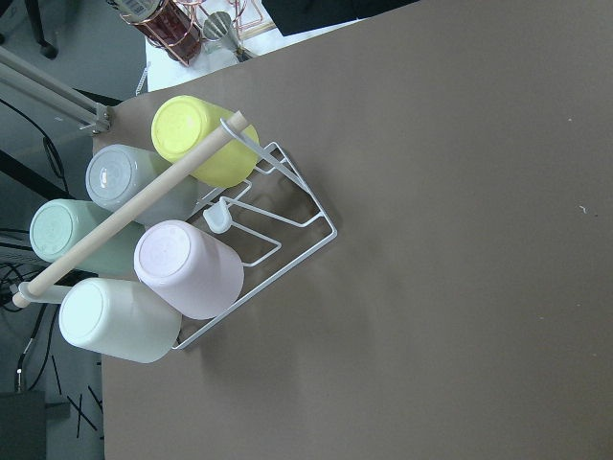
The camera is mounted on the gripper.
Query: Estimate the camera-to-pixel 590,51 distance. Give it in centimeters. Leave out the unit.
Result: 42.1
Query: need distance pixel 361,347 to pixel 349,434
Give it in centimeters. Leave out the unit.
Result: 8.4
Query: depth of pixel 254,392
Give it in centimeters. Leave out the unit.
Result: 47.2
